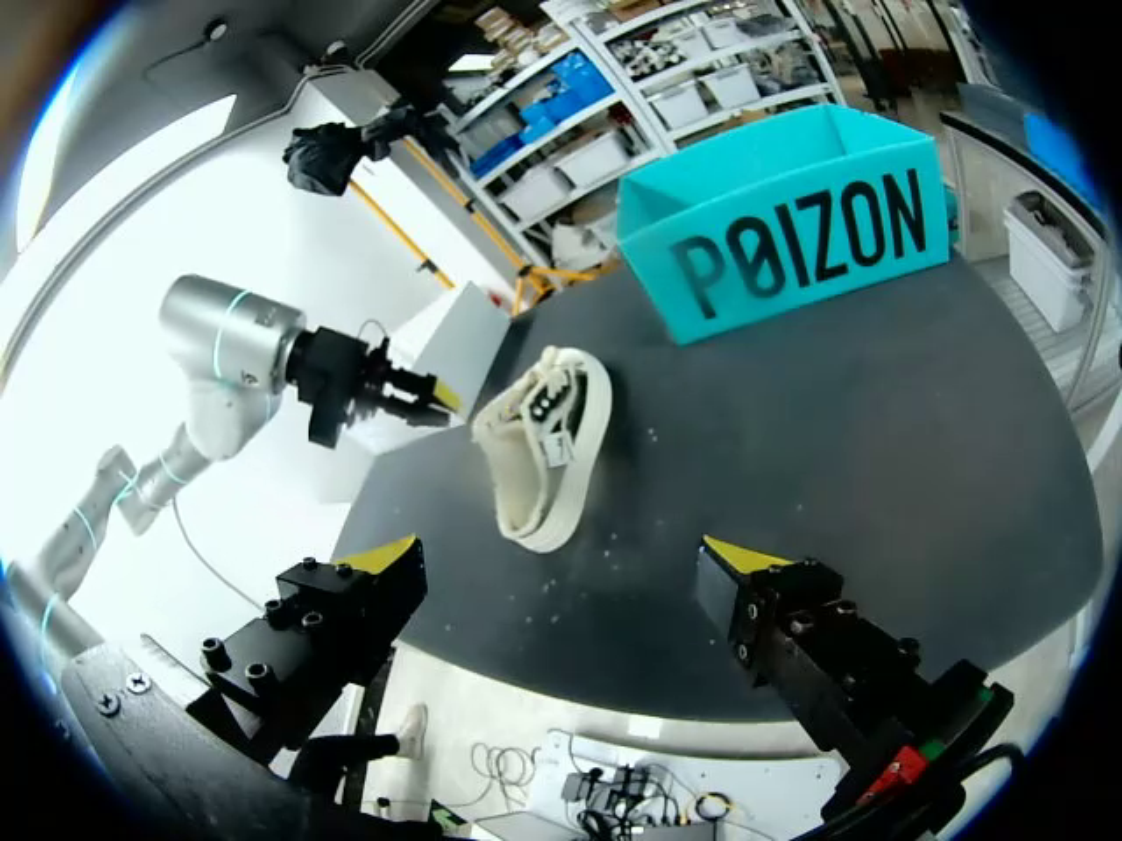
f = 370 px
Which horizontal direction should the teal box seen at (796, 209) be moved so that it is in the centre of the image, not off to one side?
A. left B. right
A
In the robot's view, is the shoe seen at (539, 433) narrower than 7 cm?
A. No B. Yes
A
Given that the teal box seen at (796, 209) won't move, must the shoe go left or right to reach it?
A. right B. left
A
